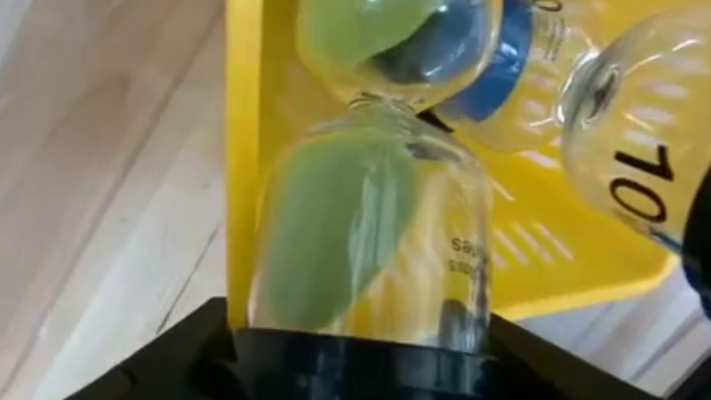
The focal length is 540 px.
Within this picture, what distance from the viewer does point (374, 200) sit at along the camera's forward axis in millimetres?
73

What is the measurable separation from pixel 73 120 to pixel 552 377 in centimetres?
11.0

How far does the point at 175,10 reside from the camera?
0.119 metres

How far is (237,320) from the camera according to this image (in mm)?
85

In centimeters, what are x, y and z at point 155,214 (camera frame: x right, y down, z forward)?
(-5.3, 0.4, 13.7)

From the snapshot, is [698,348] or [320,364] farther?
[698,348]

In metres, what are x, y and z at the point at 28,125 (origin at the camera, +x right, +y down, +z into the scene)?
(-0.074, -0.017, 0.114)

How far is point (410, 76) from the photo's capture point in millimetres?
94

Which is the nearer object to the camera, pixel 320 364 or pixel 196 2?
pixel 320 364

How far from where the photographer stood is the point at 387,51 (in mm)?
92

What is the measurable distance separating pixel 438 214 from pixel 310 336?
0.94 inches

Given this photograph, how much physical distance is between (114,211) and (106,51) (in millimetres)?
40

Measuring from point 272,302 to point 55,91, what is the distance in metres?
0.080

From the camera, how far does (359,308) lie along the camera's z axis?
2.66 inches

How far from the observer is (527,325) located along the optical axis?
9.10 inches

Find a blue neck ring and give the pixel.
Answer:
(506, 66)

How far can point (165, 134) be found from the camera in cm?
13.0

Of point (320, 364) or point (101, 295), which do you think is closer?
point (320, 364)
